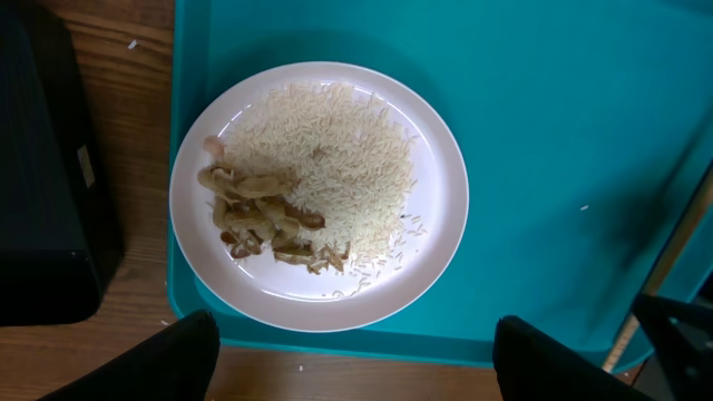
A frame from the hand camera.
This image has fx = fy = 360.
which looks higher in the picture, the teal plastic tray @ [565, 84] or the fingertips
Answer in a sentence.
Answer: The teal plastic tray @ [565, 84] is higher in the picture.
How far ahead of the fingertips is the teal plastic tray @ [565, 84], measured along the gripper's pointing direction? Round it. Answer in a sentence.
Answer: Depth-wise, along the approach, the teal plastic tray lies in front of the fingers by 7 inches.
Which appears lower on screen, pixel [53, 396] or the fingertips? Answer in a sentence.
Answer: In the image, pixel [53, 396] appears lower than the fingertips.
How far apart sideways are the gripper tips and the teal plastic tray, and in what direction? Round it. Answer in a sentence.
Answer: Centering the tool tip on the teal plastic tray calls for a sideways translation of 5 inches to the right.
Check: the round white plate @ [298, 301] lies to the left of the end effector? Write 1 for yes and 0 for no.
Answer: 1
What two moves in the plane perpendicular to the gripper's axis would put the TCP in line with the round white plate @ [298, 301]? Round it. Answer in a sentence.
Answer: In gripper coordinates, pointing the fingers straight at the round white plate @ [298, 301] calls for a shift of 2 inches to the left and 4 inches down.
